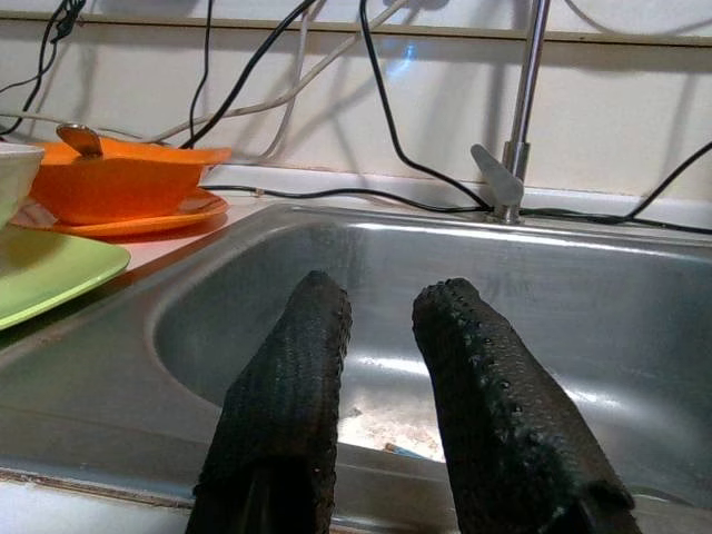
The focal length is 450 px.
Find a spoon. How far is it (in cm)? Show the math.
Location: (78, 136)
Opposite edges: (62, 123), (101, 153)
Apparent size = sqrt((101 - 62)**2 + (153 - 123)**2) = 49 px
True size ~ 3.2 cm
Distance = focal length * true size / apparent size = 450 * 3.2 / 49 = 29.4 cm
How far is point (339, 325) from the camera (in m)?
0.087
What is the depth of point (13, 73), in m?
0.613
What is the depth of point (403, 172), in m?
0.572
